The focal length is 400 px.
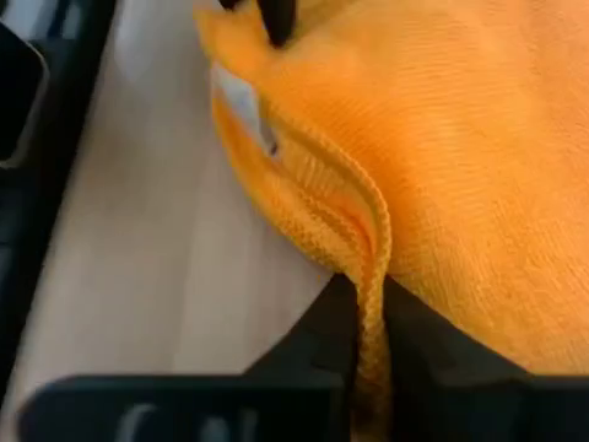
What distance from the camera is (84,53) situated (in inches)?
5.61

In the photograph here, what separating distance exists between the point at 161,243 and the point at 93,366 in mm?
36

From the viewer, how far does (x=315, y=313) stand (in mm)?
77

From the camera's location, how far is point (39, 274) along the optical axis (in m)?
0.12

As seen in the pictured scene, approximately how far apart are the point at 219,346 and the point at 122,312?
0.095ft

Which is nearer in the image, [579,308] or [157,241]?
[579,308]

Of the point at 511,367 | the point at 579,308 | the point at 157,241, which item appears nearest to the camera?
the point at 511,367

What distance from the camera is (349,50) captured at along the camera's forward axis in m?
0.12

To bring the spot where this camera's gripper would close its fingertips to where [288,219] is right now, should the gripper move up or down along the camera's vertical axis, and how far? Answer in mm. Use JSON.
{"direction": "up", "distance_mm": 19}

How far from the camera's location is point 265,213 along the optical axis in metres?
0.11

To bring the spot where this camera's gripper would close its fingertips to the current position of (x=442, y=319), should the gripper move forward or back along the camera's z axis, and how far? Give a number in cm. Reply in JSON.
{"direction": "back", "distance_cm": 3.5}

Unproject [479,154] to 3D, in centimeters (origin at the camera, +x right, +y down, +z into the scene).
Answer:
(5.2, -1.9, 10.8)

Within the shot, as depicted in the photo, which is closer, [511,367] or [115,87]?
[511,367]

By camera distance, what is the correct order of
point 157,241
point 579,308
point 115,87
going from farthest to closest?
point 115,87 > point 157,241 > point 579,308

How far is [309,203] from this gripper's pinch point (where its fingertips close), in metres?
0.03

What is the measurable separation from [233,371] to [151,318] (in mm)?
27

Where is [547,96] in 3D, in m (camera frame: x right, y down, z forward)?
(0.075, -0.037, 0.112)

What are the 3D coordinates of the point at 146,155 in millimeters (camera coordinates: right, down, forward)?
(-45, -20, 126)

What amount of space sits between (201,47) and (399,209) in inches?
3.38

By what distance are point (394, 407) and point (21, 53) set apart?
144 mm

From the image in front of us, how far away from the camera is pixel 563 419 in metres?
0.04

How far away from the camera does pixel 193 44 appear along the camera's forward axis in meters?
0.14

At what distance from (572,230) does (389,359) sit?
0.195 feet

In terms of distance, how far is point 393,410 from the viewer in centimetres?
8.5

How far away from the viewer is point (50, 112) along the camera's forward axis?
0.13 metres

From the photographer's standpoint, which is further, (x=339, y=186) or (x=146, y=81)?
(x=146, y=81)

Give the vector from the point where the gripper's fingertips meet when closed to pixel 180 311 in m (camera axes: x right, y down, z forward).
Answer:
(-0.049, 0.005, 0.000)
